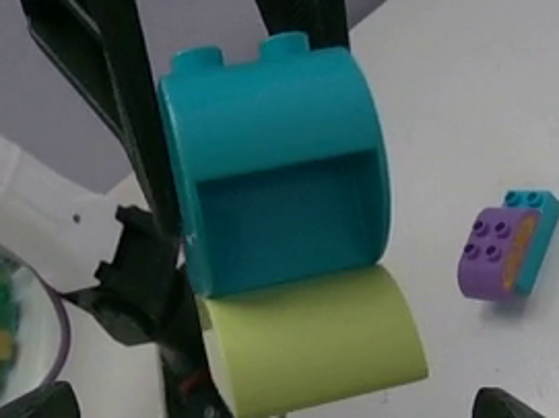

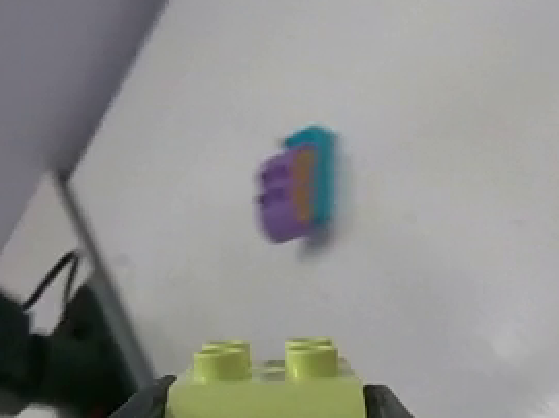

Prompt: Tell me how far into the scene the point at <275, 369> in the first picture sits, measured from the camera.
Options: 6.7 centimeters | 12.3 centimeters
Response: 12.3 centimeters

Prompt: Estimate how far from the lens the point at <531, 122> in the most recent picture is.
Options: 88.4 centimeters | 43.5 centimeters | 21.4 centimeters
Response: 43.5 centimeters

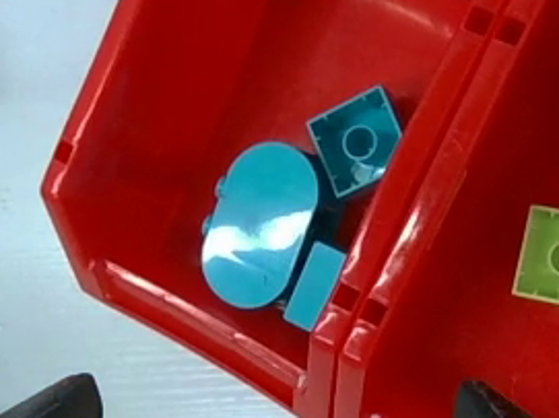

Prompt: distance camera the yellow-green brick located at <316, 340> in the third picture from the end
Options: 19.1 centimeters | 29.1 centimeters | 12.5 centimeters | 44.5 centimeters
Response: 12.5 centimeters

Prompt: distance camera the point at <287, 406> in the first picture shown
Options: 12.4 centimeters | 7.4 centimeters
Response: 12.4 centimeters

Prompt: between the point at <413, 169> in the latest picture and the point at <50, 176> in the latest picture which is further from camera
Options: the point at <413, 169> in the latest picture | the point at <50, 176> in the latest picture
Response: the point at <50, 176> in the latest picture

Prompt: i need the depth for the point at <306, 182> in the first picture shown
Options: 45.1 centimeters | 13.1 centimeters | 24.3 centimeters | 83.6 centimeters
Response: 13.1 centimeters

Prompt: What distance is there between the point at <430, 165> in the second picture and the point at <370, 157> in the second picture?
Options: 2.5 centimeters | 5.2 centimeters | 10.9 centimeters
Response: 5.2 centimeters

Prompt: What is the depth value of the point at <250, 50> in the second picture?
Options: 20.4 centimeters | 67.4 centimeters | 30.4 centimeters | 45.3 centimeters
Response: 67.4 centimeters

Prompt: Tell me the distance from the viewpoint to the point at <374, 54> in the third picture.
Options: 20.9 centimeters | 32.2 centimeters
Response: 32.2 centimeters

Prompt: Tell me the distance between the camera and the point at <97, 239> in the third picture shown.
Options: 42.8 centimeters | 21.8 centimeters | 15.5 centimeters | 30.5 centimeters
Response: 30.5 centimeters

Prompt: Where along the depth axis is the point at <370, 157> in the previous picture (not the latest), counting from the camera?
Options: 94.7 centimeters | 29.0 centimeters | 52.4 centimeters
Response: 52.4 centimeters

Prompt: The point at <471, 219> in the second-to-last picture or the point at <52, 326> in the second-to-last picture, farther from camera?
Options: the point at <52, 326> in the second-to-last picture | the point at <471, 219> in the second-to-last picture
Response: the point at <52, 326> in the second-to-last picture

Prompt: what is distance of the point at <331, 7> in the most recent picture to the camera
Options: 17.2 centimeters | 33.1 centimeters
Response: 33.1 centimeters

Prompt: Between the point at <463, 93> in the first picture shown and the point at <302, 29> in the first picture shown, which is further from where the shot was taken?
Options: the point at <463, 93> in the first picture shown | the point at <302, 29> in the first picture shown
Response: the point at <463, 93> in the first picture shown

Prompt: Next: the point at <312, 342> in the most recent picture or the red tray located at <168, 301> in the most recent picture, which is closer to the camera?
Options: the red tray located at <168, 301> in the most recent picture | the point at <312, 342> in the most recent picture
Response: the point at <312, 342> in the most recent picture

